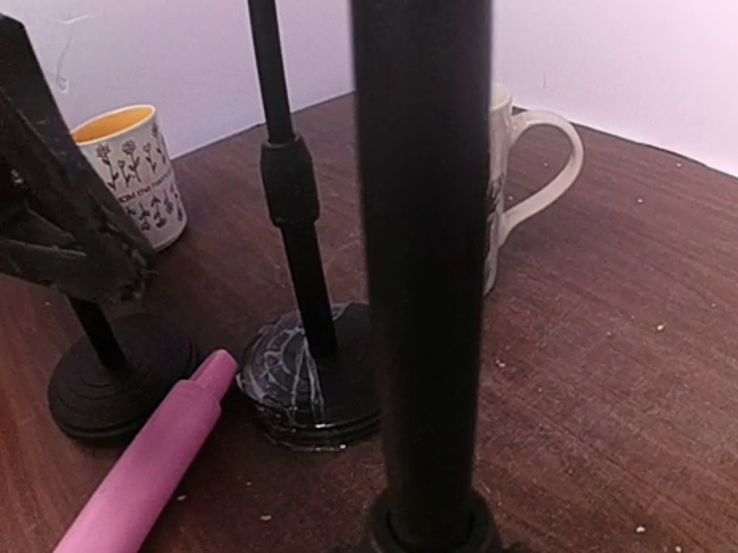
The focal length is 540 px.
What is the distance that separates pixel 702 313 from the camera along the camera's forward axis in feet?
1.055

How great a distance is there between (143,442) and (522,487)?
7.67 inches

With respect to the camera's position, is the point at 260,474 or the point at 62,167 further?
the point at 260,474

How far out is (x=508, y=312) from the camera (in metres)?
0.350

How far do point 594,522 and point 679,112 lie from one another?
0.503 meters

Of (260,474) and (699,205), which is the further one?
(699,205)

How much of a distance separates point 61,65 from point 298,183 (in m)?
0.533

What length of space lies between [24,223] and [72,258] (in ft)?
0.101

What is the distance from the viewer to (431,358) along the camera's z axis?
51 mm

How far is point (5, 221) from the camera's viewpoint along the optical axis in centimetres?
12.5

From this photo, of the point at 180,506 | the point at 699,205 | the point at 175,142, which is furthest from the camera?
the point at 175,142

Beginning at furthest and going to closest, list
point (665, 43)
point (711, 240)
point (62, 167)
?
point (665, 43)
point (711, 240)
point (62, 167)

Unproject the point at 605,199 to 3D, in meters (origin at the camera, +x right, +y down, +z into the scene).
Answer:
(0.216, -0.072, 0.460)

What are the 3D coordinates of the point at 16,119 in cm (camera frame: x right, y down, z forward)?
(-7.7, -3.3, 9.7)

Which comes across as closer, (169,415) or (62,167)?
(62,167)

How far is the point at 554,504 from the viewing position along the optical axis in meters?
0.232

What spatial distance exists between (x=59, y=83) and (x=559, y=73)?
0.641 metres

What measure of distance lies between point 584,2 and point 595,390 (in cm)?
50.4

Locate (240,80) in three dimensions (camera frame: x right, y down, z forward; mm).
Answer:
(-191, -286, 743)

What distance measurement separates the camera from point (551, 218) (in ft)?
1.451

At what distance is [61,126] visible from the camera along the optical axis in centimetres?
10.4

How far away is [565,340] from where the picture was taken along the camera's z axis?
32.2 centimetres

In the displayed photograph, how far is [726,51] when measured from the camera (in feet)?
1.479
